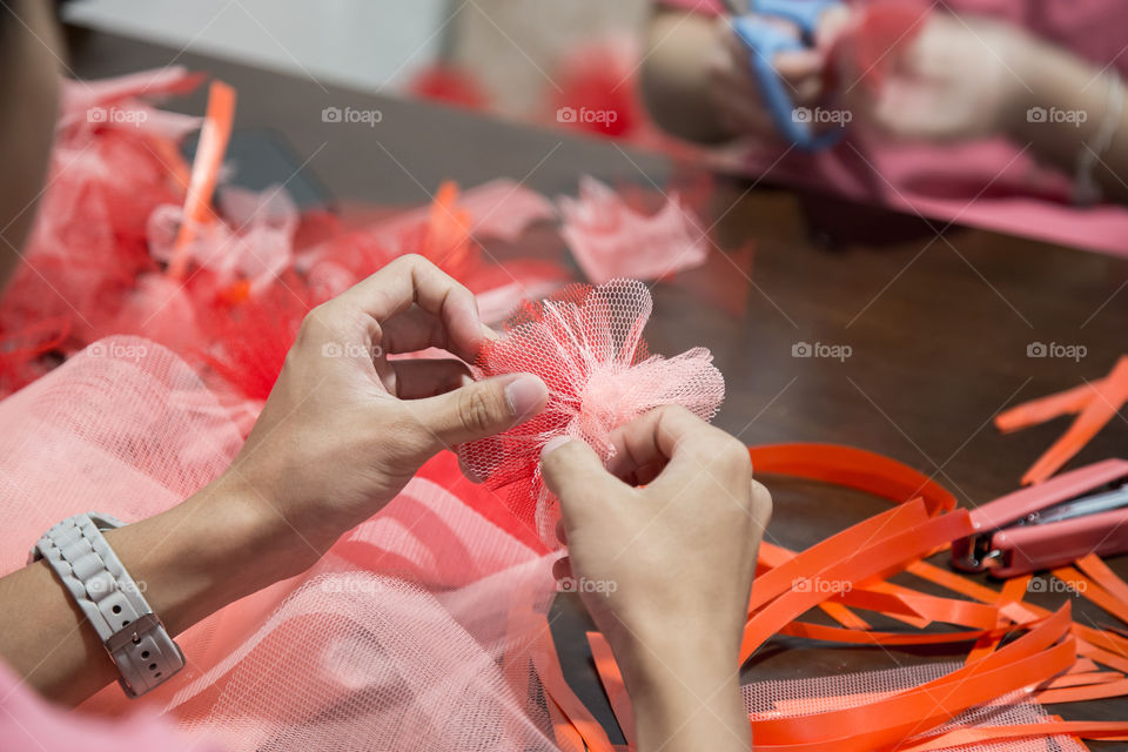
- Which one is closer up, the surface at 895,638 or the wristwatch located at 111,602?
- the wristwatch located at 111,602
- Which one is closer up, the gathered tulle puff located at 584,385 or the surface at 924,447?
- the gathered tulle puff located at 584,385
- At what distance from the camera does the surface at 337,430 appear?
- 42.4 cm
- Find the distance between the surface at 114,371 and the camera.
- 48.2 cm
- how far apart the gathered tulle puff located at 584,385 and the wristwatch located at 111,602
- 17.3 cm
